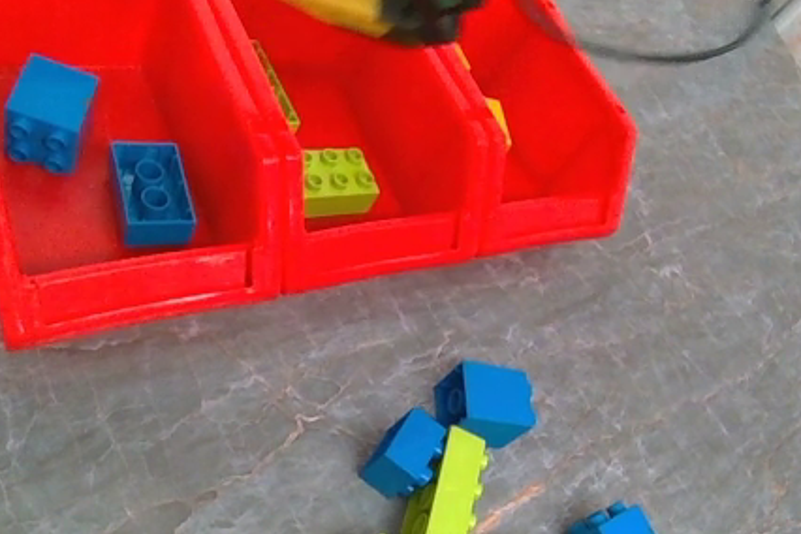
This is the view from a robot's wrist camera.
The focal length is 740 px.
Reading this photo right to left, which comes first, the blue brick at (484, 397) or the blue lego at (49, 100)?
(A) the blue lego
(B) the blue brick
B
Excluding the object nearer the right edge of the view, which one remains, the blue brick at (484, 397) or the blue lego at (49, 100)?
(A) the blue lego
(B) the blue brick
A
